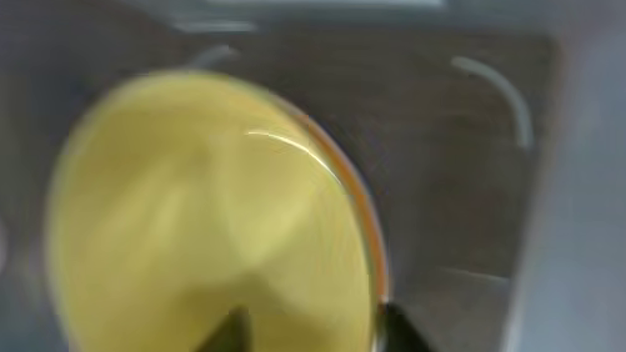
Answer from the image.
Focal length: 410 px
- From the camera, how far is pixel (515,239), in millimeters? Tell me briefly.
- Pixel (515,239) is at a depth of 146 mm.
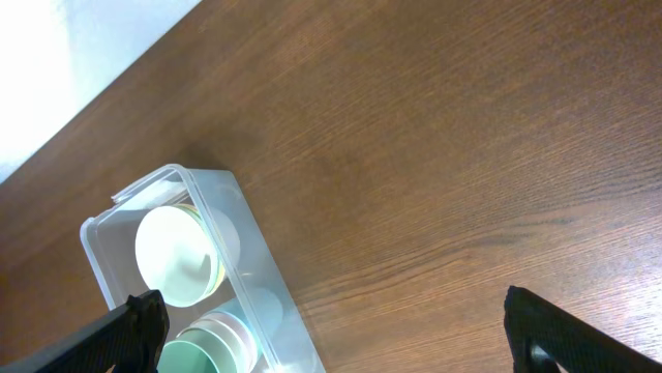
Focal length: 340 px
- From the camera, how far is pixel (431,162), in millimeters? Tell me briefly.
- Pixel (431,162) is at a depth of 348 mm.
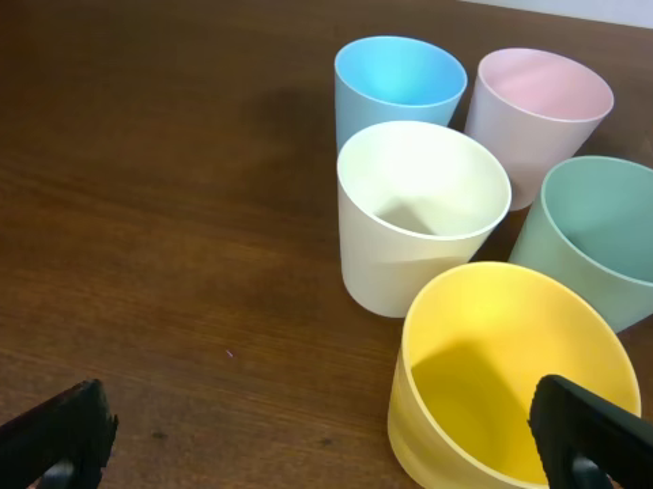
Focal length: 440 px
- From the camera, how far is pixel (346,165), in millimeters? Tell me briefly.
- Pixel (346,165) is at a depth of 202 mm.
